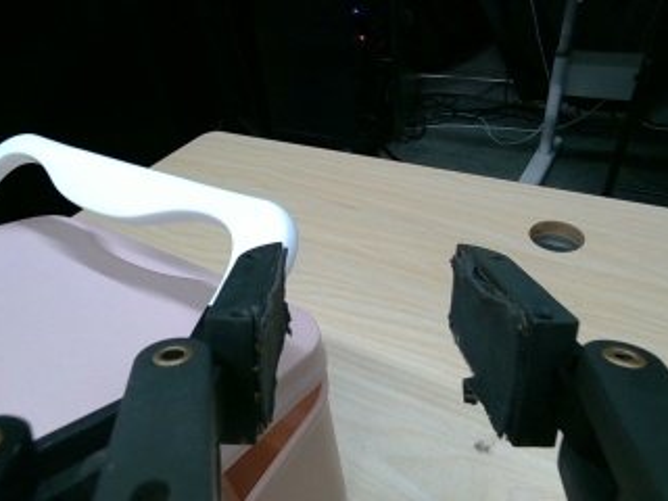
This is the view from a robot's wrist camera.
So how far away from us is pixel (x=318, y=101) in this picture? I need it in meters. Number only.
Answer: 1.702
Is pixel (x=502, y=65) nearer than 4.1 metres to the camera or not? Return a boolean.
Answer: true
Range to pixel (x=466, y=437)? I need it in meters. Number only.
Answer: 0.299
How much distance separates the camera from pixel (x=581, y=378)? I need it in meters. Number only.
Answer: 0.068
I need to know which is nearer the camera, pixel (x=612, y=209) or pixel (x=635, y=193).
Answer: pixel (x=612, y=209)
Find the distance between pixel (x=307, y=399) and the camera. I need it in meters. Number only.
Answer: 0.188
